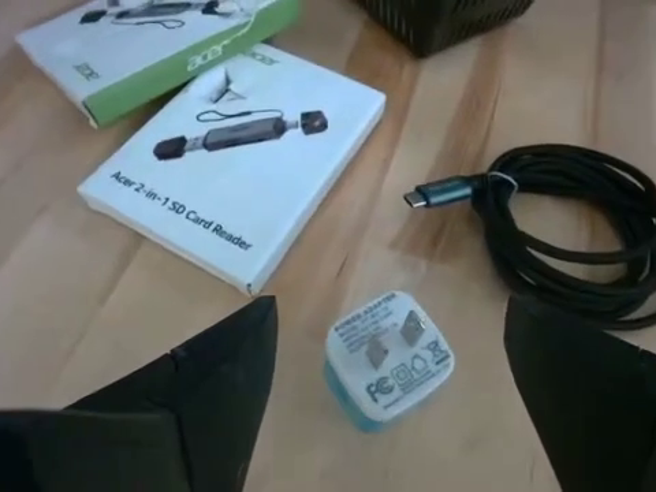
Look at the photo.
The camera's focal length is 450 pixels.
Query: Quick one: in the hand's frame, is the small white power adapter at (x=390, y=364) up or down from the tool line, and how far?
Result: 0.023 m down
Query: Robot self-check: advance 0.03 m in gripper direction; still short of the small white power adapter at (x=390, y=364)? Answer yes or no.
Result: no
